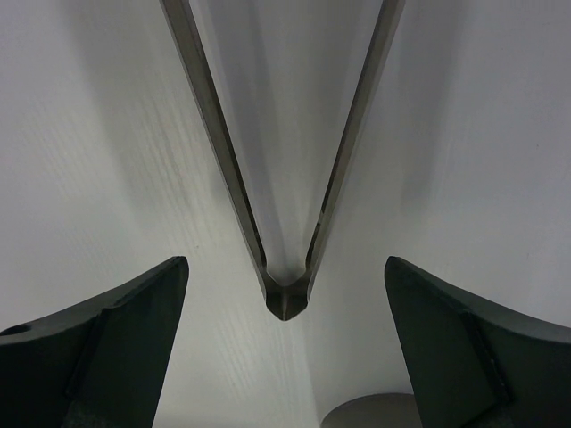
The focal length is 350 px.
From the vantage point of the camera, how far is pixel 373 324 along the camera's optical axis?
216mm

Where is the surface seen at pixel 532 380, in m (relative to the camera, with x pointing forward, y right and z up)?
(0.060, 0.043, -0.028)

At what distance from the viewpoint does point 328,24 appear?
0.129m

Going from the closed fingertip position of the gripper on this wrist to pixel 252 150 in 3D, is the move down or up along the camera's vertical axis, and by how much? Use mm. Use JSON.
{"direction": "up", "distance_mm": 49}

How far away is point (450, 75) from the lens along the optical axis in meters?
0.138

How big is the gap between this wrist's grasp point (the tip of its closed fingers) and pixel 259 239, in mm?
37

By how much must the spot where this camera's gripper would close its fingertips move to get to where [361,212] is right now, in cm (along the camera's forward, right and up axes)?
(2.4, 3.8, 2.2)

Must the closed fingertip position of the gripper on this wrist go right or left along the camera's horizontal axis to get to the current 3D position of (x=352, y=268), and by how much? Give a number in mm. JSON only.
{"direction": "right", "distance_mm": 37}

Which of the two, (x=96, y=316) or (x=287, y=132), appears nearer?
(x=96, y=316)

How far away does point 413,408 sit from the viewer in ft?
0.822

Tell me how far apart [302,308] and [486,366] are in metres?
0.115

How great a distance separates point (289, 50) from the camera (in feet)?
0.439

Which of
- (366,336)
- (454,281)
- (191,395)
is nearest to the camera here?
(454,281)

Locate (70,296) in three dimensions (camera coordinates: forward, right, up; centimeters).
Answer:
(20.5, -12.9, -4.7)

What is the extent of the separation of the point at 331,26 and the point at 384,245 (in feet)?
0.352

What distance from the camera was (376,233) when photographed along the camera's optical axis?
17.9 centimetres

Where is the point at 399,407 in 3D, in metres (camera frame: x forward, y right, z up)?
(0.250, 0.079, -0.137)

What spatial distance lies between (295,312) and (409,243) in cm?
6.9

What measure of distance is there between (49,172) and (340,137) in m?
0.136

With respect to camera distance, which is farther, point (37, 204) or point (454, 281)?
point (454, 281)

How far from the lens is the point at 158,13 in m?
0.128

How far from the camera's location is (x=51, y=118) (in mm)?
149

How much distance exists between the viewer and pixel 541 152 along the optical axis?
0.507ft

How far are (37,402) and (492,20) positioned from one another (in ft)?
0.570

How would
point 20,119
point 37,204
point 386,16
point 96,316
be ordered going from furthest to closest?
point 37,204, point 20,119, point 386,16, point 96,316

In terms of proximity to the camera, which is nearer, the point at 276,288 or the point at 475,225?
the point at 475,225

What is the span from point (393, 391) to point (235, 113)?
22.7 centimetres
